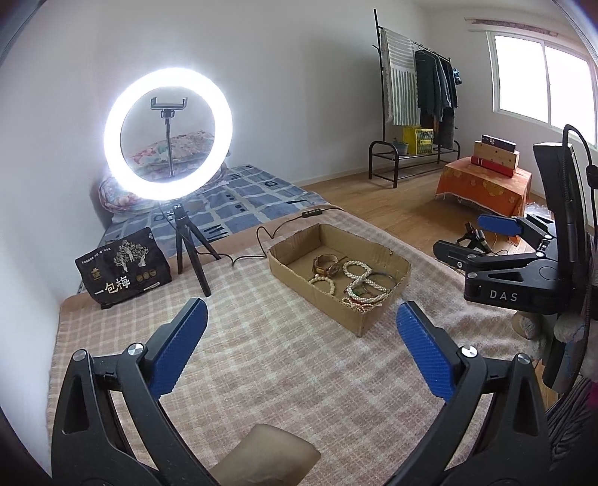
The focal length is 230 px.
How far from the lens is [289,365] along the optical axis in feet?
1.015

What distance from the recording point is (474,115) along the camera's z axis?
205.6 centimetres

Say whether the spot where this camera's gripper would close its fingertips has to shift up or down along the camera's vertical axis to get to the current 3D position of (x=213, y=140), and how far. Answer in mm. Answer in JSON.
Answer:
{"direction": "up", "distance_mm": 217}

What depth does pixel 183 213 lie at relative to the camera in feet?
1.445

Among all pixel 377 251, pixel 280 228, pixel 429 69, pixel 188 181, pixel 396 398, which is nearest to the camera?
pixel 396 398

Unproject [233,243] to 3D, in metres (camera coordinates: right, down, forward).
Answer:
(-0.187, 0.022, 0.629)

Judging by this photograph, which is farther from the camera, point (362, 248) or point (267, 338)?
point (362, 248)

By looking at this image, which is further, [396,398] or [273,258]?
[273,258]

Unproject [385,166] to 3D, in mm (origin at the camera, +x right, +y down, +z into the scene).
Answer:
(925, -746, 2297)

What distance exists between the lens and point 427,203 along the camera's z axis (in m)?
1.531

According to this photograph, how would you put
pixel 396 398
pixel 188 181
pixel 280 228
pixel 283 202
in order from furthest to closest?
1. pixel 283 202
2. pixel 280 228
3. pixel 188 181
4. pixel 396 398

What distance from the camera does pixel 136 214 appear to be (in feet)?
3.146

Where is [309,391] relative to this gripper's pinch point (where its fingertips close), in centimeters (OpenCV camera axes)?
(1.4, 18.3, 13.8)

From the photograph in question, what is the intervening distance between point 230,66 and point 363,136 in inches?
55.60

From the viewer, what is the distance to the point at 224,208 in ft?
2.989

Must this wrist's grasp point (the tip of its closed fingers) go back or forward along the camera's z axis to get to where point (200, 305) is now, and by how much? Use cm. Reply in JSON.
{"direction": "back", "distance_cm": 2.4}

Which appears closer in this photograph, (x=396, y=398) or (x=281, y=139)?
(x=396, y=398)

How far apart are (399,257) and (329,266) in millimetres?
154

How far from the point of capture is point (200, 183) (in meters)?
0.421

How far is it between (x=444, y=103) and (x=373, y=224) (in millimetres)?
1535

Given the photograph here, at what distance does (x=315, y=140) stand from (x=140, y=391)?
79.64 inches

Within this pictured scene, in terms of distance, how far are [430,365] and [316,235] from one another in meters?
0.495

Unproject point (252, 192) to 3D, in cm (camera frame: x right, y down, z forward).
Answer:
(-22.3, -20.4, 106.1)

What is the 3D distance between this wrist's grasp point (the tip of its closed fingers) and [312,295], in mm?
275

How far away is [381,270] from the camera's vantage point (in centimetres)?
46.2

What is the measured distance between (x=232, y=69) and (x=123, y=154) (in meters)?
1.417

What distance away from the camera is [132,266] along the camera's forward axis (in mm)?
434
